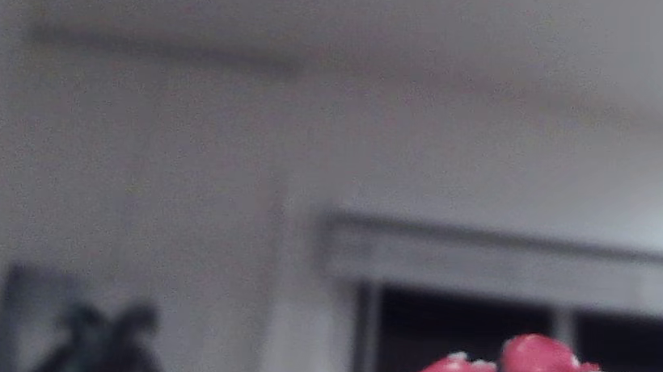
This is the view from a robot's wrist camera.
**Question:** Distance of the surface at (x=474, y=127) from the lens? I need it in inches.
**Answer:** 75.5

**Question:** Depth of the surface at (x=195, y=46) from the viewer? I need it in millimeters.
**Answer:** 1932

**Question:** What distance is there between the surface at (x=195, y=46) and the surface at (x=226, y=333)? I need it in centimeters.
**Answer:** 59.2

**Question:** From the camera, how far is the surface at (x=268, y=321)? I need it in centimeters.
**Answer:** 168.9

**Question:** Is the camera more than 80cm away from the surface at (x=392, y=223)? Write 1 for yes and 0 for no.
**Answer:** 1

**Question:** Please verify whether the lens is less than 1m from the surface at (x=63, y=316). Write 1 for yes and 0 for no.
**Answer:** 0

